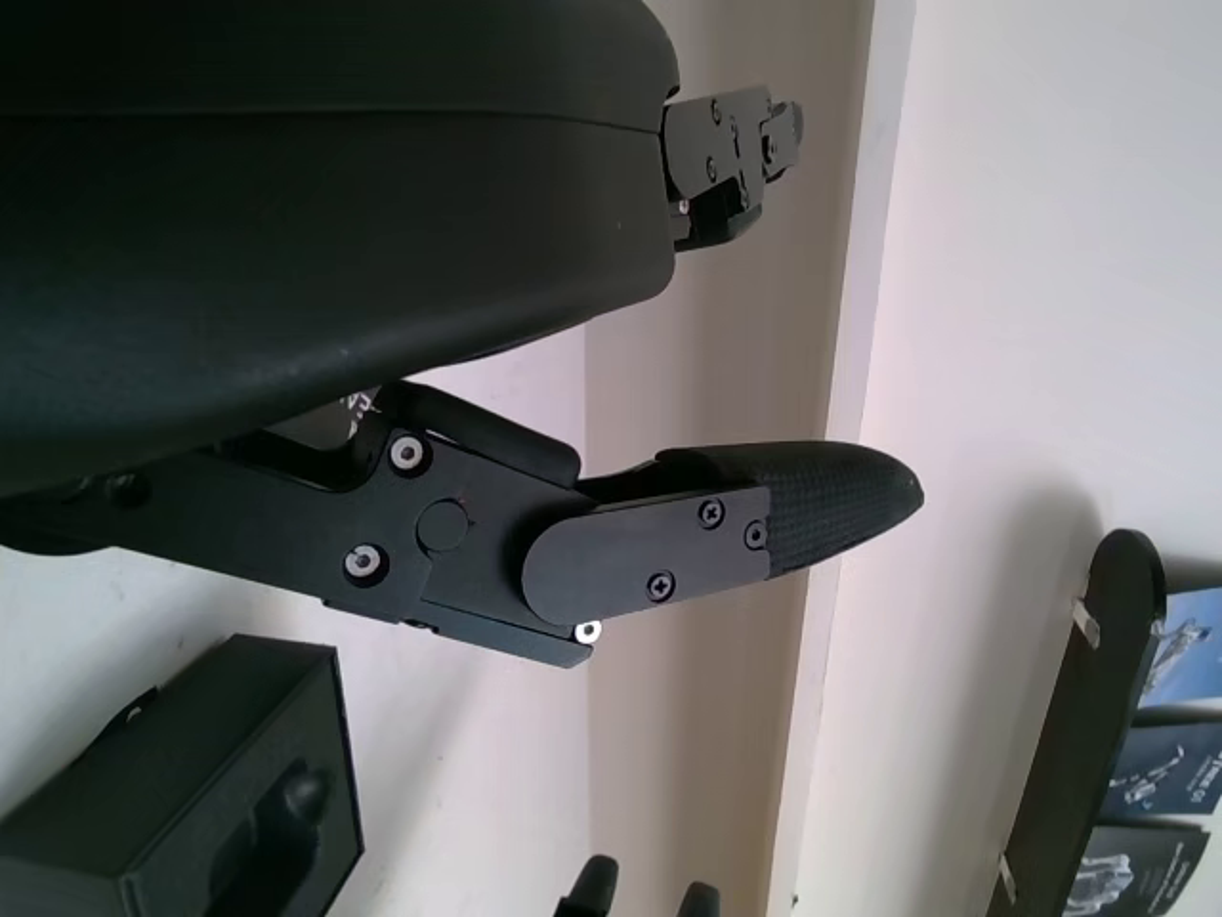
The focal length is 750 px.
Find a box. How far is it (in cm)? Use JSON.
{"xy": [193, 812], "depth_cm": 16.1}
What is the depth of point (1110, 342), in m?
0.588
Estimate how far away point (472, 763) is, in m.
0.391
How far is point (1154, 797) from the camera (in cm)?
70.2
